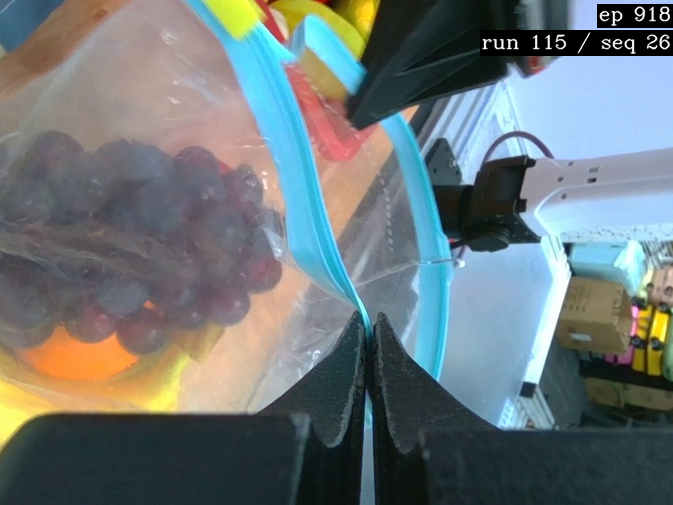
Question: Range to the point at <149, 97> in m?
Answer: 0.30 meters

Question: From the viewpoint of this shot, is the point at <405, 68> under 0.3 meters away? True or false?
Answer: true

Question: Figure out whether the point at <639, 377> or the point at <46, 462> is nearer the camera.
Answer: the point at <46, 462>

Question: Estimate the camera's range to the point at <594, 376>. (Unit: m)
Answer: 3.83 meters

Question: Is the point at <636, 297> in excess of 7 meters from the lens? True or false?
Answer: false

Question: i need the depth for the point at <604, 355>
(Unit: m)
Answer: 3.74 meters

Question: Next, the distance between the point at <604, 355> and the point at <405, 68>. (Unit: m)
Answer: 4.14 meters

